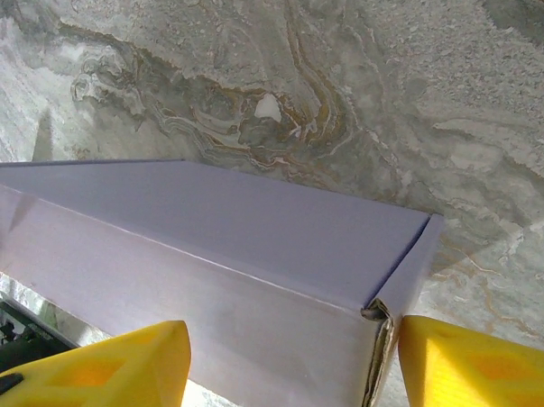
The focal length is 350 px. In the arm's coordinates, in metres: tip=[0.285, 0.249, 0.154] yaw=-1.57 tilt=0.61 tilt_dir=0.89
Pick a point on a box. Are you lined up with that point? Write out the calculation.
Box: pixel (291, 280)
Where the gripper would land if lowered straight down: (293, 335)
Error right in the picture ≈ 0.000 m
Error up in the picture ≈ 0.015 m
Picture right, in the arm's axes = (cos(yaw), sin(yaw)) = (cos(-1.57), sin(-1.57)) = (0.001, -1.000)
Picture up, in the arm's axes = (-sin(yaw), cos(yaw)) = (1.000, 0.001)
Move = error right * picture right + error up * picture up = 0.000 * (0.001, -1.000) + 0.015 * (1.000, 0.001) = (0.015, 0.000) m
Target = tip + move = (0.285, 0.249) + (0.015, 0.000) = (0.300, 0.249) m
Length of the move = sqrt(0.015^2 + 0.000^2) = 0.015 m
Lined up (within 0.02 m)? 0.015 < 0.02, so yes
